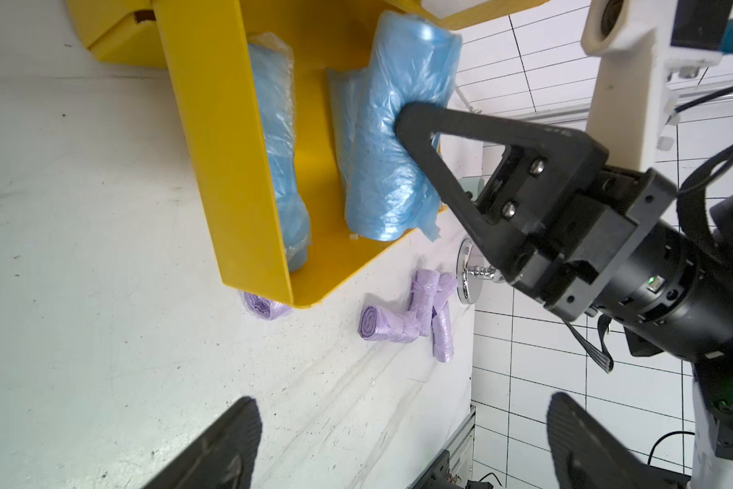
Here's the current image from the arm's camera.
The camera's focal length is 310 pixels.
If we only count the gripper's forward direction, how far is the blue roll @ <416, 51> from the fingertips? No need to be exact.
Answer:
9 centimeters.
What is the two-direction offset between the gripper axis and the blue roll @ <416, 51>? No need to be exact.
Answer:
Right 1 centimeter, up 9 centimeters.
